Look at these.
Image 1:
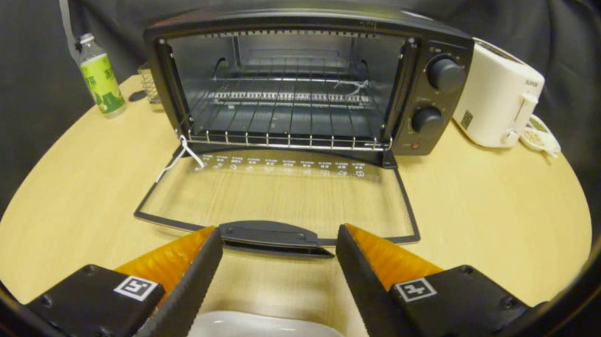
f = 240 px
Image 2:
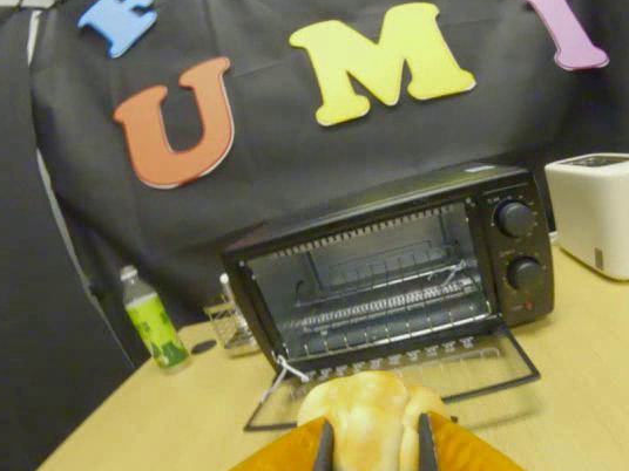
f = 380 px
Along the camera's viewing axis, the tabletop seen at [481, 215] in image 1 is 23.2 cm out.
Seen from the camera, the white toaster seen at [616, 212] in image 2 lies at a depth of 34.8 cm.
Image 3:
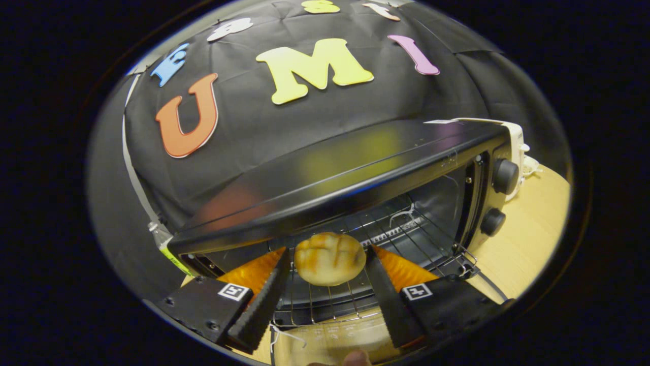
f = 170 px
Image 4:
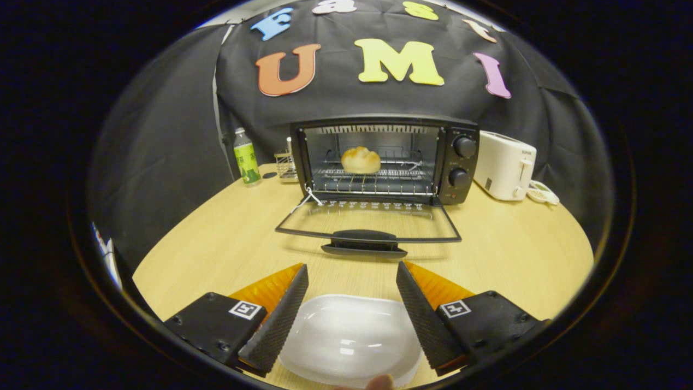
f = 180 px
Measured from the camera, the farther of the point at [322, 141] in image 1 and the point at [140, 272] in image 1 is the point at [322, 141] in image 1.
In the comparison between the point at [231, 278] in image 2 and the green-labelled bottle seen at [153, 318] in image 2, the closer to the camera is the point at [231, 278] in image 2.
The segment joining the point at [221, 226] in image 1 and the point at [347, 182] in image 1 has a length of 15.6 cm.
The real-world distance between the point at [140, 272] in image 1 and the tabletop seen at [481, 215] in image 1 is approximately 33.4 cm.
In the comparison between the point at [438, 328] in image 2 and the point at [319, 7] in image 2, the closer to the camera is the point at [438, 328] in image 2.
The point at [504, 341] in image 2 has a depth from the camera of 36.3 cm.
